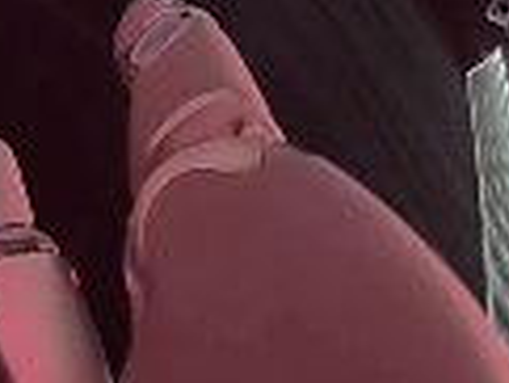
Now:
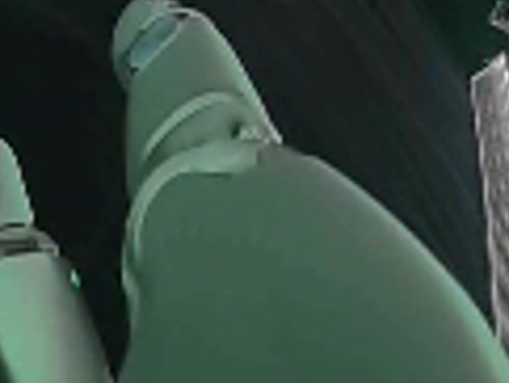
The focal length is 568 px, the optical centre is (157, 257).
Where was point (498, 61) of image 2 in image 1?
[494, 55]
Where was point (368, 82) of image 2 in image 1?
[363, 73]
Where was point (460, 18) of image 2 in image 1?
[457, 13]
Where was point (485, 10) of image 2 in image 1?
[483, 5]
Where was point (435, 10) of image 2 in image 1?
[432, 4]
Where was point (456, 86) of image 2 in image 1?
[453, 81]
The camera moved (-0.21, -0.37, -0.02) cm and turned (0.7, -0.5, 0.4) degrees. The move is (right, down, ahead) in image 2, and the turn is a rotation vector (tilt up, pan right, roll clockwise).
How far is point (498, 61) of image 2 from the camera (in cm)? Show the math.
Match in image 1: (494, 55)
Lens distortion: too large to triangulate
Depth by eye ~ 255.2 cm
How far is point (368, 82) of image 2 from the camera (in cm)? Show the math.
Match in image 1: (363, 73)
Lens distortion: too large to triangulate
Depth by eye ~ 179.1 cm
